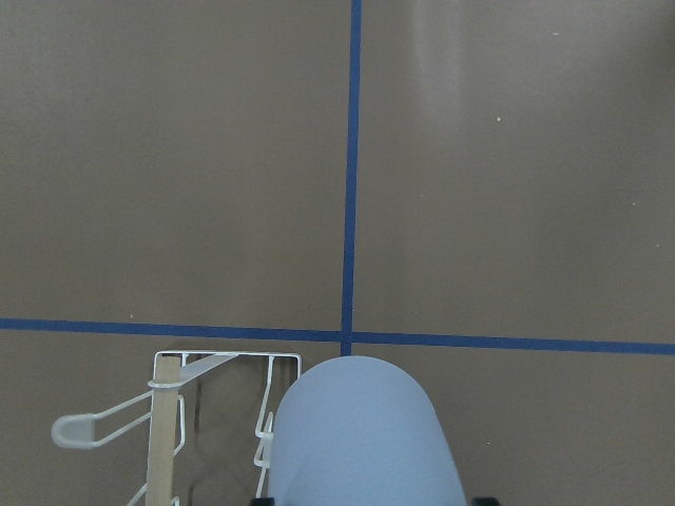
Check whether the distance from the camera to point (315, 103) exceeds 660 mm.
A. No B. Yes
A
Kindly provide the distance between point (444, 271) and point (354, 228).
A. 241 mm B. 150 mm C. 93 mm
C
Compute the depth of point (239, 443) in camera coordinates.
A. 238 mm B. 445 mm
B
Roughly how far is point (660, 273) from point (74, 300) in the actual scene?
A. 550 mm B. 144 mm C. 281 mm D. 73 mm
A
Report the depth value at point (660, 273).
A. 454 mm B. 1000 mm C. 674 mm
A
